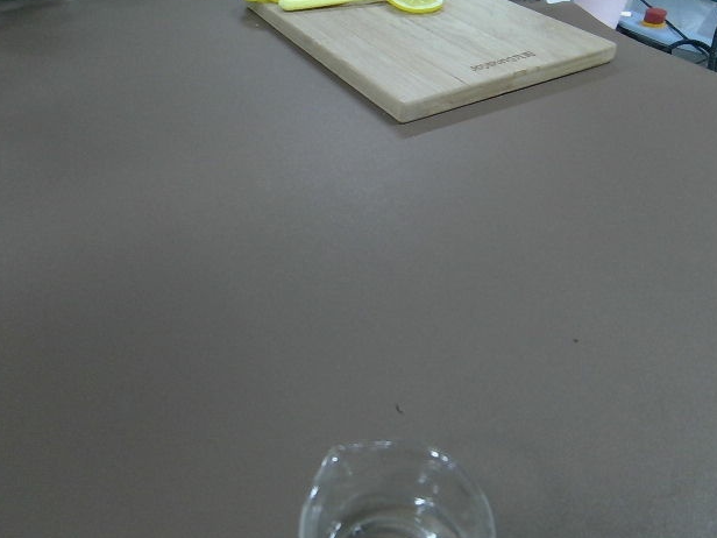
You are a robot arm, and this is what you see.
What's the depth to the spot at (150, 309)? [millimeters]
Estimated at 275 mm.
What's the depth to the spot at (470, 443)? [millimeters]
Estimated at 221 mm.
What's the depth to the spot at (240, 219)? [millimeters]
Estimated at 330 mm.
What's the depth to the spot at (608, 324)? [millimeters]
Estimated at 268 mm.
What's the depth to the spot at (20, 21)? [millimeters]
Estimated at 590 mm.
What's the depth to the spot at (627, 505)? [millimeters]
Estimated at 201 mm.
